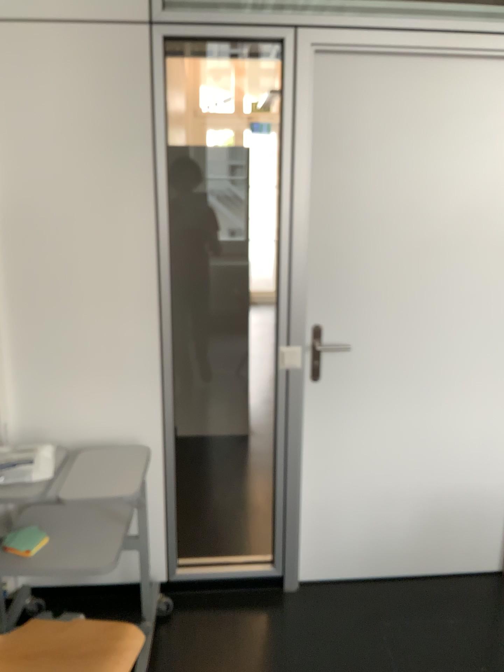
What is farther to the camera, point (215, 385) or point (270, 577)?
point (215, 385)

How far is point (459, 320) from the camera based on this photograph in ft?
7.23

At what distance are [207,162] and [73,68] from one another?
1.66m

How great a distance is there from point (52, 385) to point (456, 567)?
1.86 meters

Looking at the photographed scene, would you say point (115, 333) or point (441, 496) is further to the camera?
point (441, 496)

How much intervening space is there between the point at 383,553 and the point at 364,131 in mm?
1714

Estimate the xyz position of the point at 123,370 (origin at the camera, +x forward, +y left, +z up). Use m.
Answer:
(2.10, 0.47, -0.15)

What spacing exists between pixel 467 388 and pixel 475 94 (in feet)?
3.61

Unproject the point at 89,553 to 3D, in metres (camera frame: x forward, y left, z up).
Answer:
(1.76, 0.50, -0.70)

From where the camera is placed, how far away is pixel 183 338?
3768 millimetres

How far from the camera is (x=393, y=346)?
2.20m

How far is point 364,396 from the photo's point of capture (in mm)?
2248

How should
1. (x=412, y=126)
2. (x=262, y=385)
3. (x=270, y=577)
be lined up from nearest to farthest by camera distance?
(x=412, y=126), (x=270, y=577), (x=262, y=385)

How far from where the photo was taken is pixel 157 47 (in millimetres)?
1854

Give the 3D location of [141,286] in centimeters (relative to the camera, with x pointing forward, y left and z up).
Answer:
(204, 39, 15)

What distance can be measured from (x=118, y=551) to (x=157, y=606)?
19.5 inches

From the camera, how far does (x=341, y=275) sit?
6.98ft

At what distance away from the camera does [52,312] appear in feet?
6.66

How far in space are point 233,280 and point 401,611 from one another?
83.5 inches

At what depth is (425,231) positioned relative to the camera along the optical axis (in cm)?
211

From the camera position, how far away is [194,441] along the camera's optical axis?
3.78 m

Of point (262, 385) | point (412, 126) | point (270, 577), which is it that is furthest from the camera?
point (262, 385)

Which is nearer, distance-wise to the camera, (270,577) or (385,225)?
(385,225)
